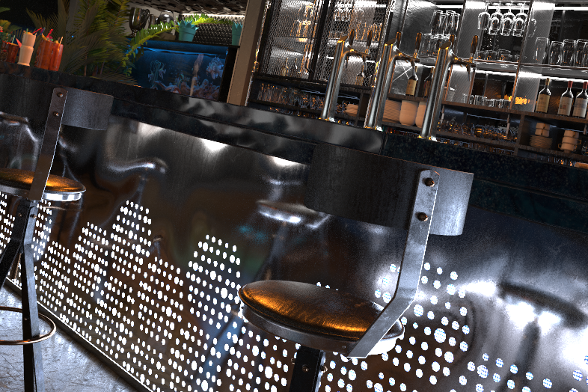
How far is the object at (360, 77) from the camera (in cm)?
617.3
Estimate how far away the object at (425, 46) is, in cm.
570.2
